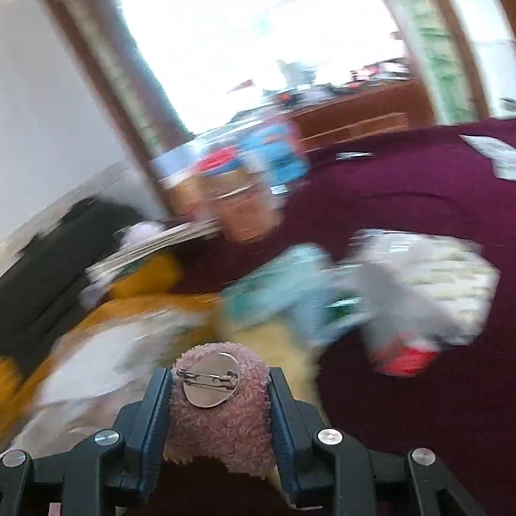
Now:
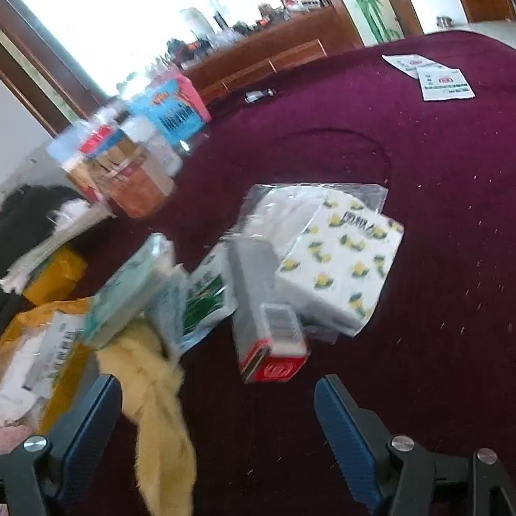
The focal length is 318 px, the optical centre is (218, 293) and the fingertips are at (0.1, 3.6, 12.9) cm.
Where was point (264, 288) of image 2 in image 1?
[398, 300]
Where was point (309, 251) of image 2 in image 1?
[432, 275]
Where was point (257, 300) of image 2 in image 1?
[395, 308]
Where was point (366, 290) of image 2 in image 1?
[477, 309]
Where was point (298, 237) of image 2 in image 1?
[420, 265]
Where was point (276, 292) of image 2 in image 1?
[411, 302]
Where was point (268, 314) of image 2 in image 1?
[405, 318]
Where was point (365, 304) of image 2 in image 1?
[477, 318]
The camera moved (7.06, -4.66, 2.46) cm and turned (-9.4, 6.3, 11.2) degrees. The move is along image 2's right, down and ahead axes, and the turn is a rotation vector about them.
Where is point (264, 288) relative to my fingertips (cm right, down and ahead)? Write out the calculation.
Same point in image 1: (398, 300)
Lens distortion: too large to triangulate
Estimated depth ≈ 17.6 cm
Right of the camera = (x - centre x) × depth / focal length = (264 - 218) × 17.6 / 318 = 2.5 cm
Down from the camera = (y - centre y) × depth / focal length = (288 - 293) × 17.6 / 318 = -0.3 cm
Offset = (right, down, depth) - fingertips = (2.5, -0.3, 17.6) - (0.1, 3.6, 12.9) = (2.4, -3.9, 4.7) cm
Would the fingertips close on that exact spot? no
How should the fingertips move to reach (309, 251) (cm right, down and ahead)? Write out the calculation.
Same point in image 1: (432, 275)
Lens distortion: too large to triangulate
Estimated depth ≈ 16.1 cm
Right of the camera ≈ 4.8 cm
Down from the camera ≈ -2.2 cm
Offset = (right, down, depth) - fingertips = (4.8, -2.2, 16.1) - (0.1, 3.6, 12.9) = (4.7, -5.8, 3.2) cm
Would the fingertips close on that exact spot? no
